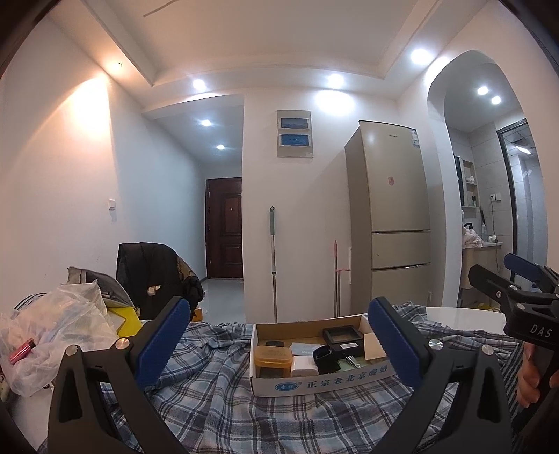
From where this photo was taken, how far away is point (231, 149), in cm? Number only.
356.0
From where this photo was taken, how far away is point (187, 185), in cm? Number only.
355.5
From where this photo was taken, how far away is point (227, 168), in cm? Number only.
443.5
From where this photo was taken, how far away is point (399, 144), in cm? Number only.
133.2
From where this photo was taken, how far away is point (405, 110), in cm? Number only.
174.6
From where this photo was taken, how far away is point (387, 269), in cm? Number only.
134.7
